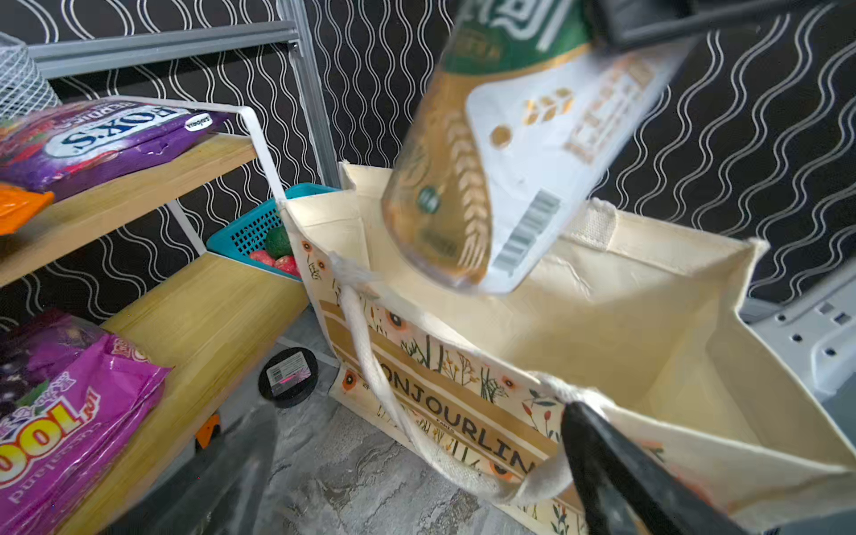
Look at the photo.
[request] how far left or right do the fingers have to go to be in line with the canvas tote at column 619, row 329
Tell me briefly.
[reply] That's 7.1 inches to the right.
[request] How far do the fingertips need to slide left or right to match up with the white woven handle at column 548, row 480? Tell me briefly.
[reply] I'd say 3.1 inches to the right.
[request] Move the jaws to point at the purple snack packet at column 72, row 146: how far each way? Tell me briefly.
[reply] About 8.6 inches to the left and 2.3 inches up.
